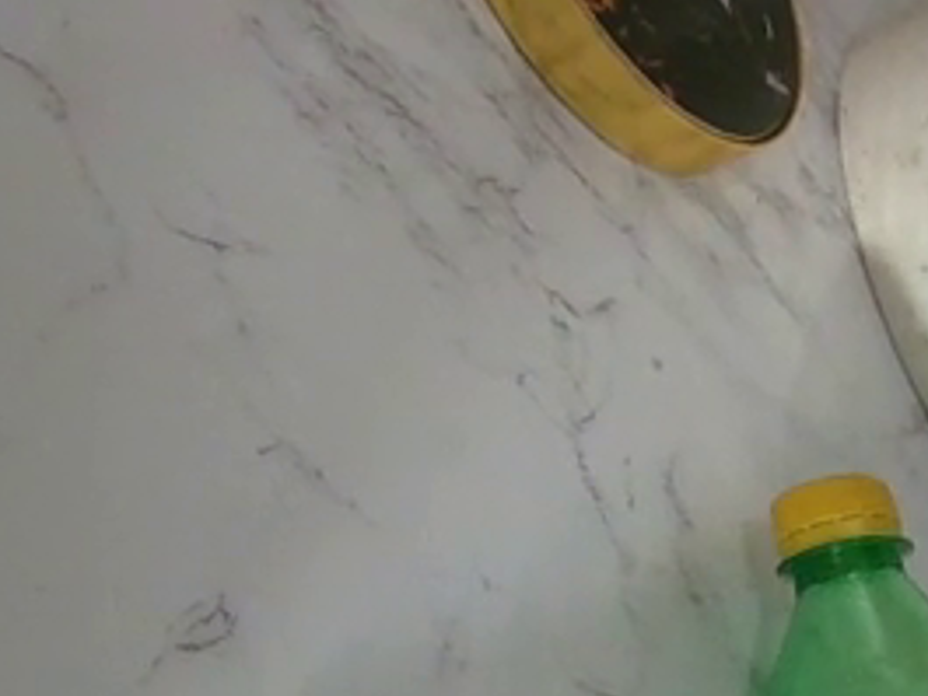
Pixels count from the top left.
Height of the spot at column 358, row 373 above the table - 0.0 cm
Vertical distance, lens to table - 17.8 cm
